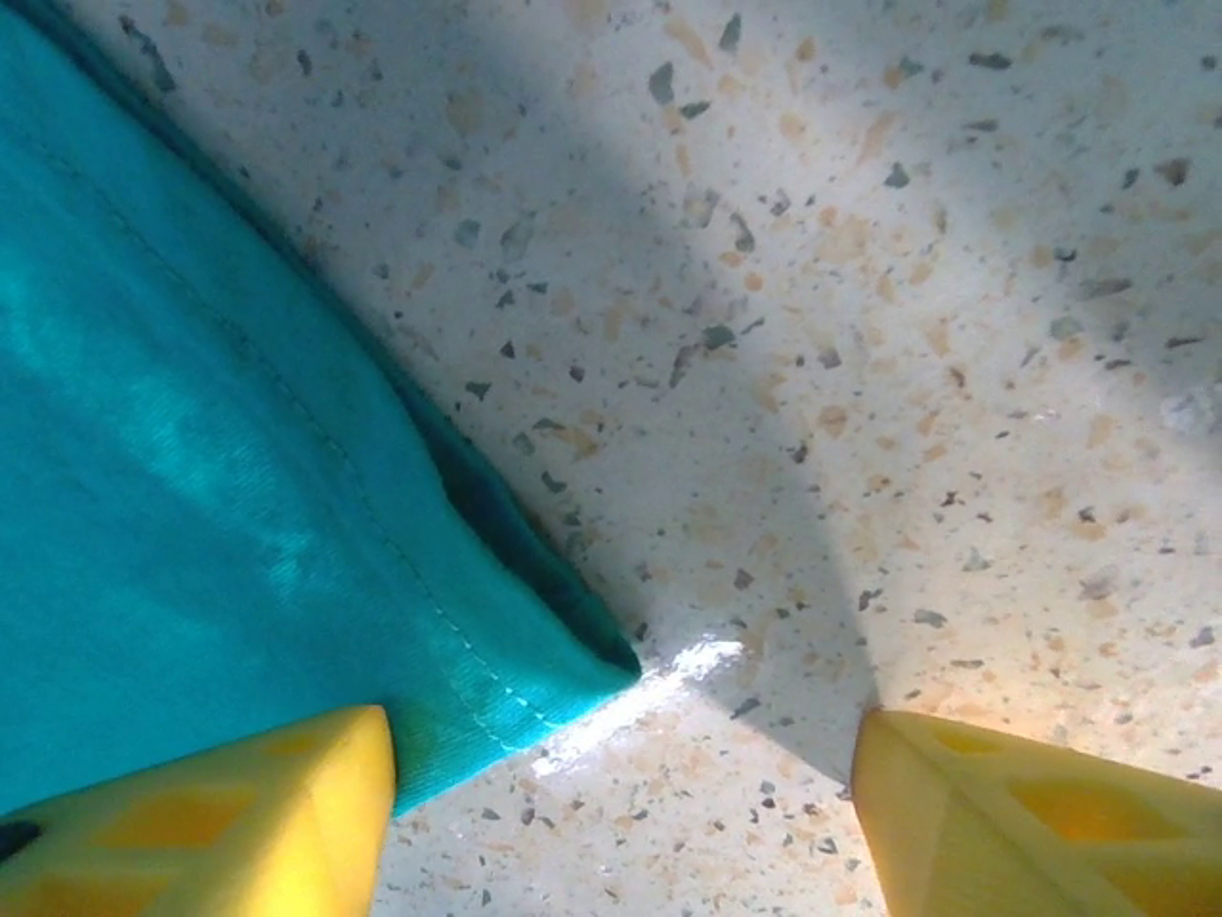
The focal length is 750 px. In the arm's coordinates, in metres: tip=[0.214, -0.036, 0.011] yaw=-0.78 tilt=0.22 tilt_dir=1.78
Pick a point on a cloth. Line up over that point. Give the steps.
Cloth: at (256, 539)
Where the gripper would land: (629, 726)
Error right in the picture: about -0.047 m
Error up in the picture: about 0.024 m
Picture right, in the arm's axes = (cos(yaw), sin(yaw)) = (cos(-0.78), sin(-0.78)) = (0.711, -0.703)
Picture up, in the arm's axes = (-sin(yaw), cos(yaw)) = (0.703, 0.711)
Move = error right * picture right + error up * picture up = -0.047 * (0.711, -0.703) + 0.024 * (0.703, 0.711) = (-0.017, 0.050) m
Target = tip + move = (0.214, -0.036) + (-0.017, 0.050) = (0.197, 0.014) m
Distance to move = sqrt((-0.017)^2 + 0.050^2) = 0.053 m
Lined up already (within 0.02 m)? 0.053 >= 0.02, so no
